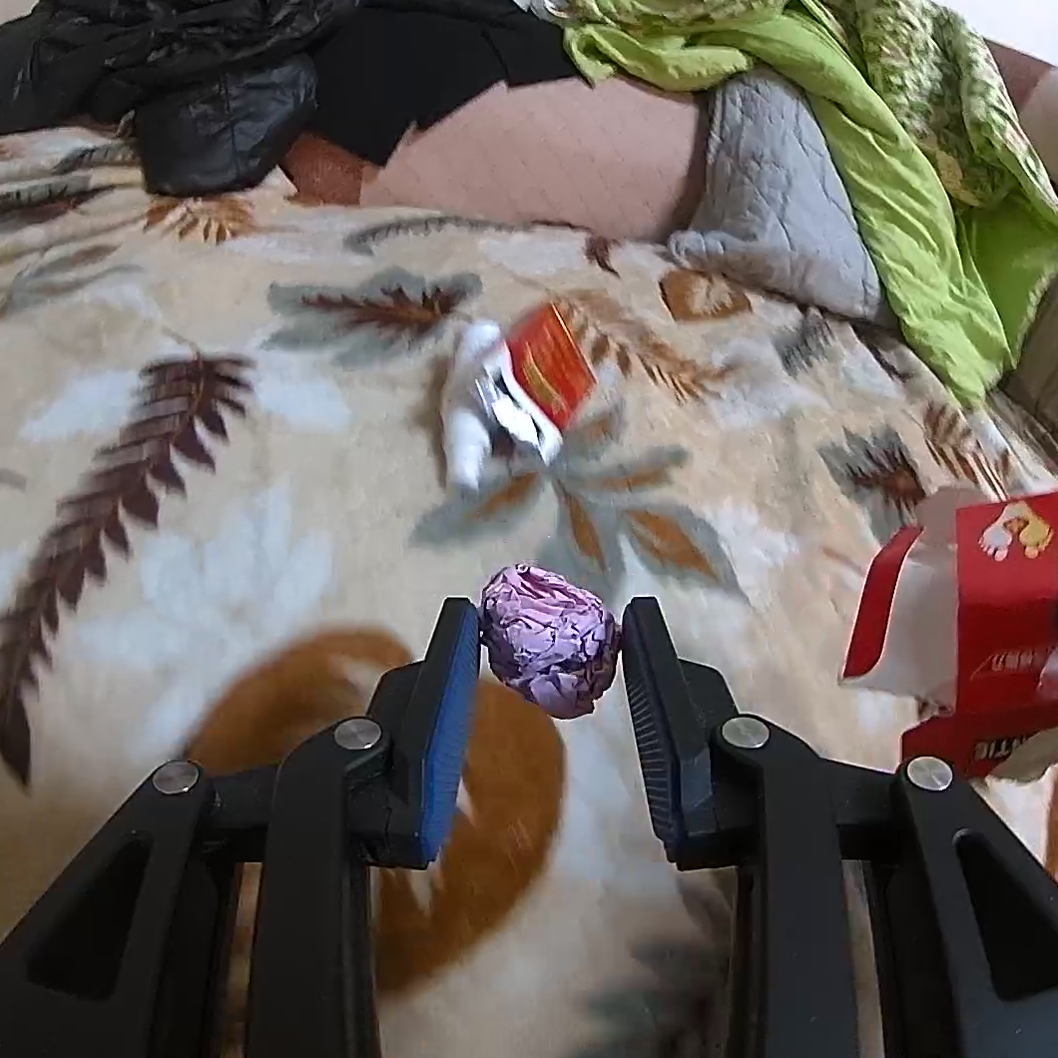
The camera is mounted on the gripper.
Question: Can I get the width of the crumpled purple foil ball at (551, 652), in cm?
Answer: About 3.1 cm

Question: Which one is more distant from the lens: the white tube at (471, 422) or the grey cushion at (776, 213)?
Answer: The grey cushion

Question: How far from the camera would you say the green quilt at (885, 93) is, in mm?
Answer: About 647 mm

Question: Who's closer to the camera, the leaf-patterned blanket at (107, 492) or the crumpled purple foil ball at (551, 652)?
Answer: The crumpled purple foil ball

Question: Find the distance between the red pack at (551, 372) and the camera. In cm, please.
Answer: About 31.3 cm

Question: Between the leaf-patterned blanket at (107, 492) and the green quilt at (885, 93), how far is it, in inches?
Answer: About 36.8 in

